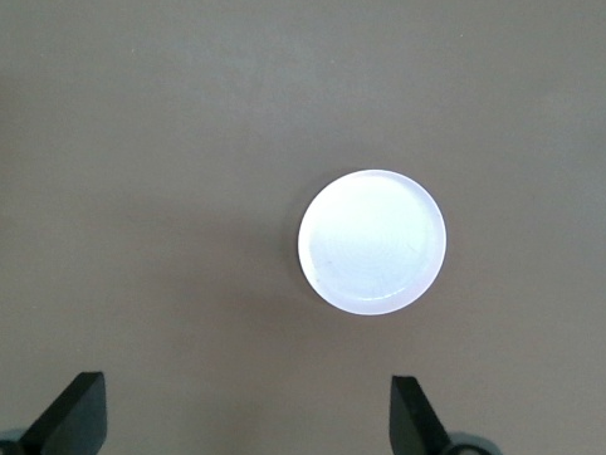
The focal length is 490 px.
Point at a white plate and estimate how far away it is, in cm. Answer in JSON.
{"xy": [372, 234], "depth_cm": 61.4}
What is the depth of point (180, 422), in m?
0.66
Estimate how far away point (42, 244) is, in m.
0.62
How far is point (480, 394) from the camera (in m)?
0.66
